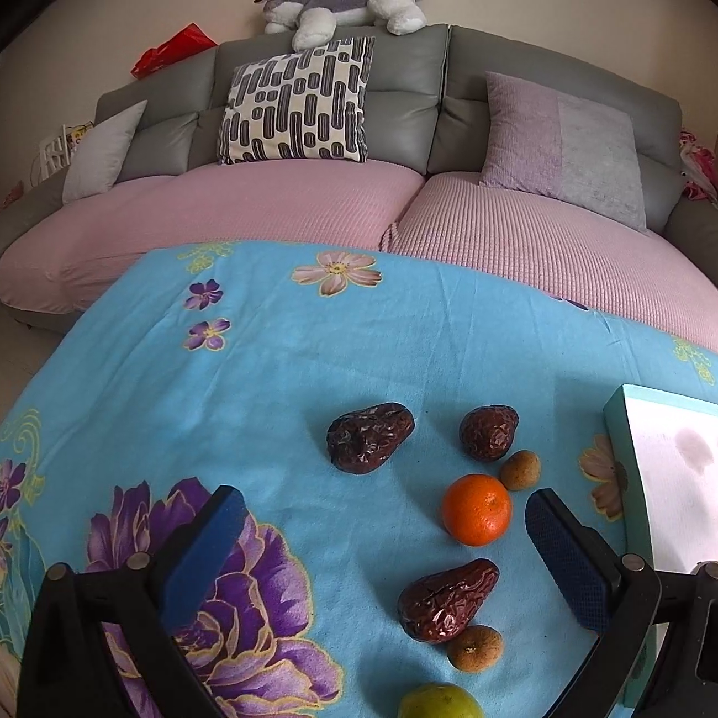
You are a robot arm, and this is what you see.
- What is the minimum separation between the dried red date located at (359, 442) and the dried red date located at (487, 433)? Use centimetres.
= 3
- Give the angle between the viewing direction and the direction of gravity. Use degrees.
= 44
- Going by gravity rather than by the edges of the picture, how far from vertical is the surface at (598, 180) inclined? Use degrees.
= 31
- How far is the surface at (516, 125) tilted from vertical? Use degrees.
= 41
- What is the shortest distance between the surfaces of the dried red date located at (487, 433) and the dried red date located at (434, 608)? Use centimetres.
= 6
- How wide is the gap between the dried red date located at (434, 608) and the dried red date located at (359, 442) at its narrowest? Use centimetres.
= 6
